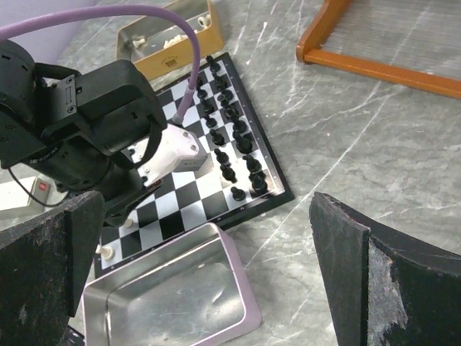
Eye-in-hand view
To line the gripper up with the board at x=193, y=187, it needs to move thirty millimetres to the left.
Looking down the gripper's axis, the fingertips are behind the board at x=193, y=187 by one hundred ninety-seven millimetres.
